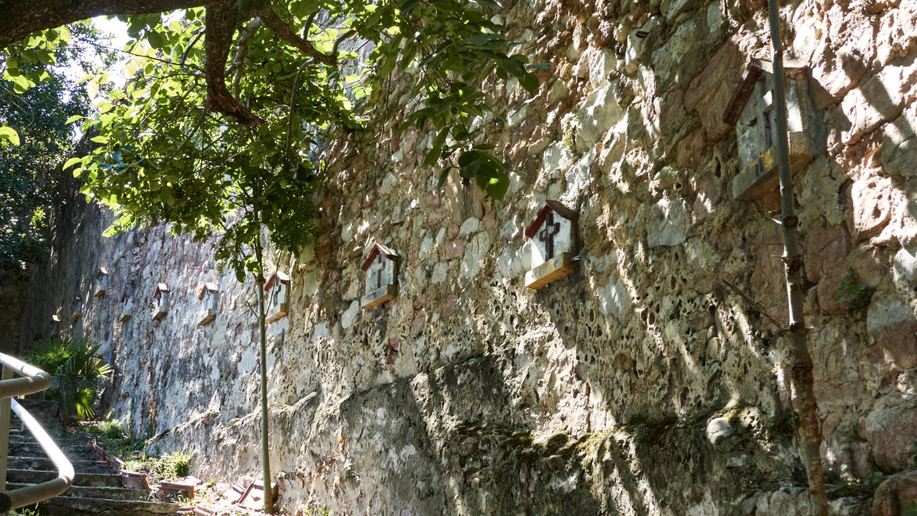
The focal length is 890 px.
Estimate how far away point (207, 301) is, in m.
7.043
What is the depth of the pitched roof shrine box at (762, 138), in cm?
218.8
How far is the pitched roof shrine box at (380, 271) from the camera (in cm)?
462.1
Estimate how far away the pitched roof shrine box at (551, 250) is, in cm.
315.4
